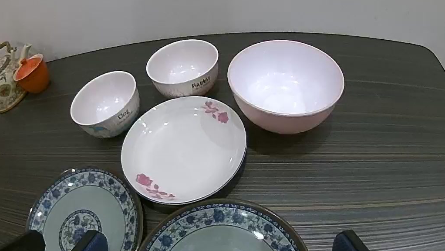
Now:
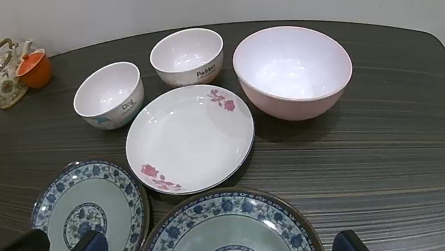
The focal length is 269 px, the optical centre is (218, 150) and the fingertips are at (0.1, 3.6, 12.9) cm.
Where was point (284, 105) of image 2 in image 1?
[276, 120]
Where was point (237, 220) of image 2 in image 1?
[228, 230]
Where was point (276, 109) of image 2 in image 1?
[268, 123]
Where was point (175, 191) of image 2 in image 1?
[168, 201]
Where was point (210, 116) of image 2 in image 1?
[204, 128]
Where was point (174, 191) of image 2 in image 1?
[167, 201]
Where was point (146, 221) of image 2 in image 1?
[140, 230]
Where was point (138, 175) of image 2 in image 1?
[133, 184]
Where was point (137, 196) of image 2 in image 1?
[132, 205]
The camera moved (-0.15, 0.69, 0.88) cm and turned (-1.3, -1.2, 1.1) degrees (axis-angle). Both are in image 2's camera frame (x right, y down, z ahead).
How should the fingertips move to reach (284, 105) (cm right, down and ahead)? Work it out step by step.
Same point in image 1: (276, 120)
Lens distortion: small
Corrected for the turn = (276, 120) rotated by (1.3, 1.2, -1.1) degrees = (281, 112)
Disparity in y = 112 - 105 = 7 px, too small to triangulate
Depth ≈ 28.7 cm
Right of the camera ≈ 7.3 cm
Down from the camera ≈ -4.9 cm
From the fingertips = (right, down, depth) - fingertips = (7.3, -4.9, 28.7) - (0.1, 3.6, 12.9) = (7.2, -8.5, 15.8) cm
If I closed now, would that point be between the fingertips? no
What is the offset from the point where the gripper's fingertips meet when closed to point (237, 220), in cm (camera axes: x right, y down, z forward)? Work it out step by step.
Same point in image 1: (228, 230)
Lens distortion: small
Corrected for the turn = (228, 230) rotated by (1.3, 1.2, -1.1) degrees = (235, 223)
Disparity in y = 223 - 220 = 3 px, too small to triangulate
Depth ≈ 28.8 cm
Right of the camera = (x - centre x) · depth / focal length = (237 - 218) · 28.8 / 269 = 2.0 cm
Down from the camera = (y - centre y) · depth / focal length = (220 - 150) · 28.8 / 269 = 7.5 cm
From the fingertips = (right, down, depth) - fingertips = (2.0, 7.5, 28.8) - (0.1, 3.6, 12.9) = (1.9, 3.9, 15.9) cm
If I closed now, would that point be between the fingertips? no
